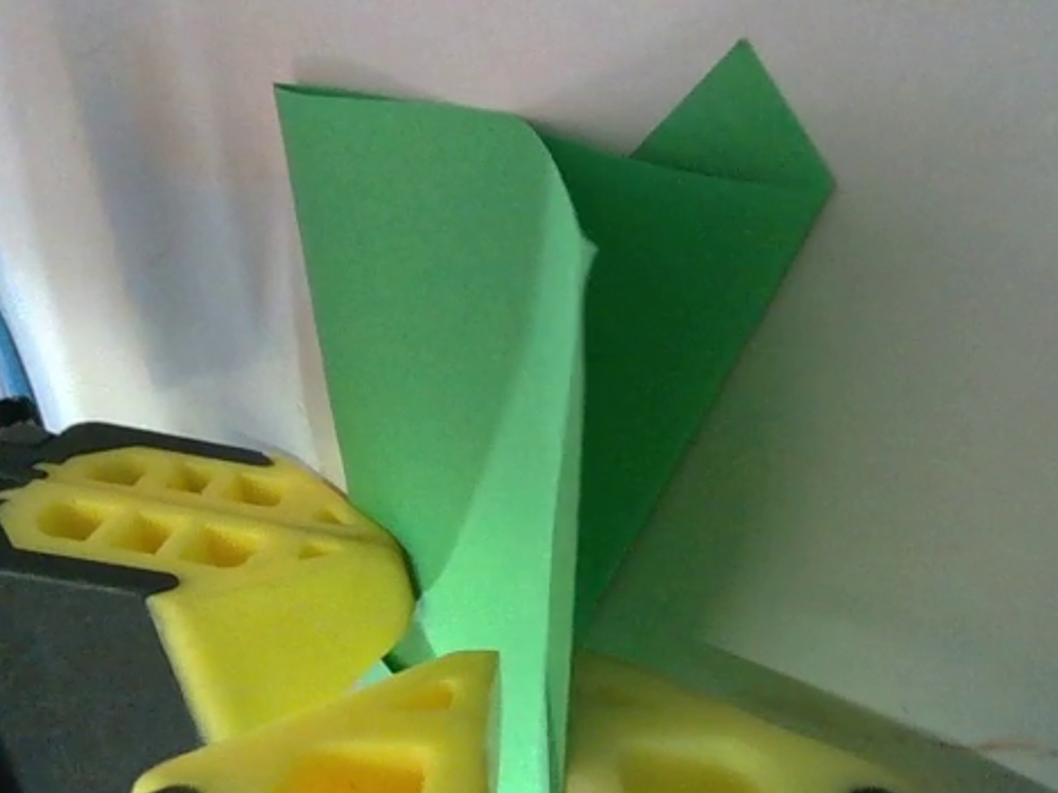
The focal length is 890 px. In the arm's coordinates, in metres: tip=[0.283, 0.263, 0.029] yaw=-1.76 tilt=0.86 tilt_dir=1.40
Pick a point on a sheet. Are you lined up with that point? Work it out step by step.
Sheet: at (451, 285)
Spot straight below the gripper: (636, 617)
Offset right in the picture ≈ -0.032 m
Offset up in the picture ≈ 0.033 m
Picture right, in the arm's axes = (cos(yaw), sin(yaw)) = (cos(-1.76), sin(-1.76)) = (-0.188, -0.982)
Picture up, in the arm's axes = (-sin(yaw), cos(yaw)) = (0.982, -0.188)
Move = offset right × picture right + offset up × picture up = -0.032 × (-0.188, -0.982) + 0.033 × (0.982, -0.188) = (0.038, 0.025) m
New position = tip + move = (0.283, 0.263) + (0.038, 0.025) = (0.321, 0.288) m
Distance to move = √(0.038² + 0.025²) = 0.045 m
Lined up (within 0.02 m)? 0.045 ≥ 0.02, so no
